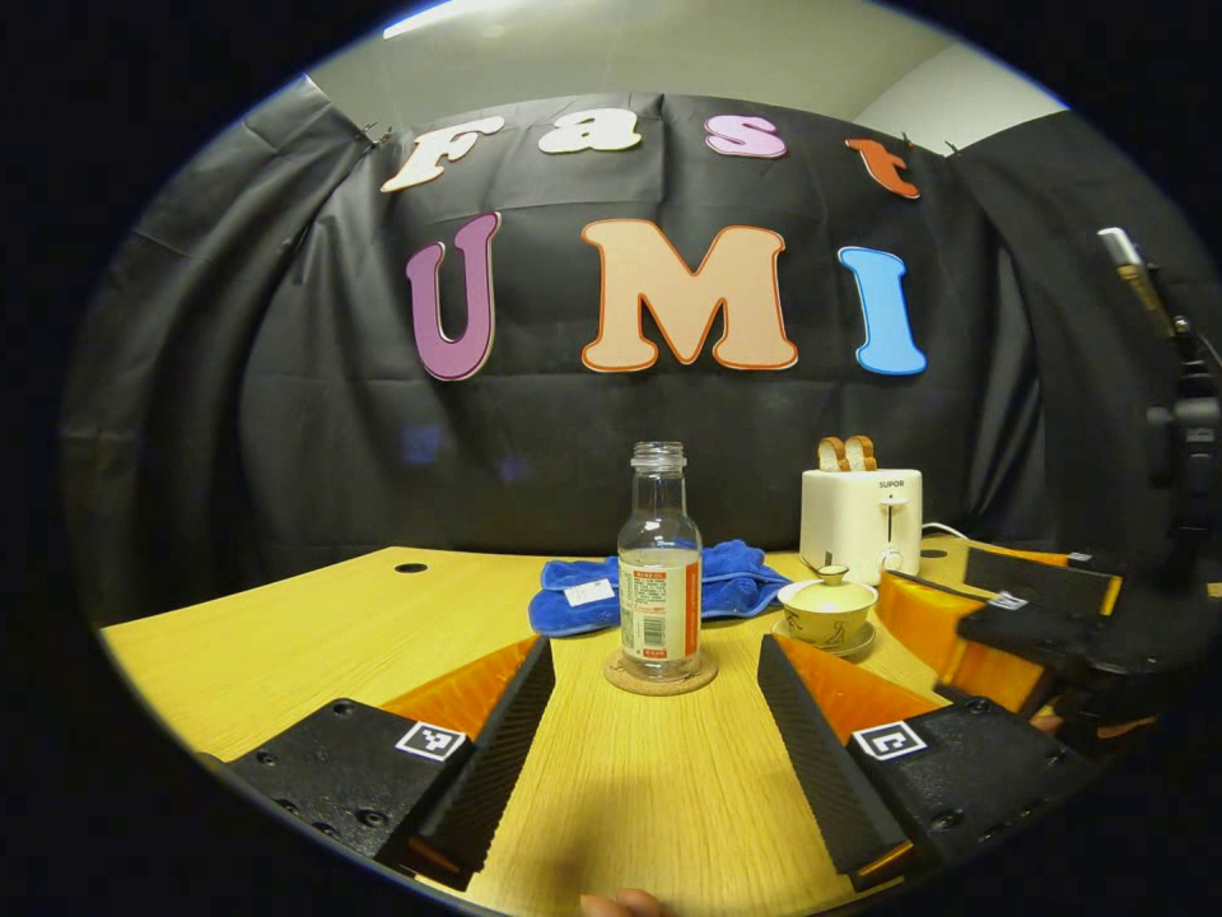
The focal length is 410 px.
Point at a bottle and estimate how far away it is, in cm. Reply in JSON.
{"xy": [661, 543], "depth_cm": 27.0}
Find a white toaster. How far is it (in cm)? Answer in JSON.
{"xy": [858, 504], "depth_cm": 43.9}
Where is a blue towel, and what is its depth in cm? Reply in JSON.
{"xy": [740, 581], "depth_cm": 41.6}
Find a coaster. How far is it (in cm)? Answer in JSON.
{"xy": [661, 689], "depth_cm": 26.8}
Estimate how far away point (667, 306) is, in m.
0.607
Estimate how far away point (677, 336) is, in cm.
61.3
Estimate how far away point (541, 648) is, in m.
0.134
